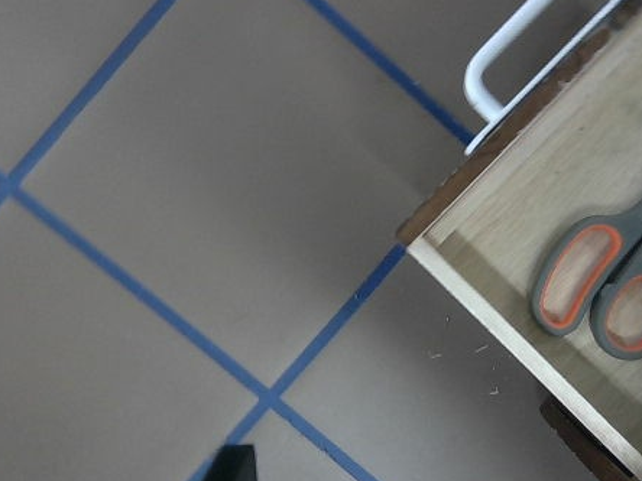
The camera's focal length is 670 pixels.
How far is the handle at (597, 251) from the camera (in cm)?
35.8
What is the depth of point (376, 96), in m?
0.483
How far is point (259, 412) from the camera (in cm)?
48.6
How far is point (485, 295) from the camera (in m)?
0.361
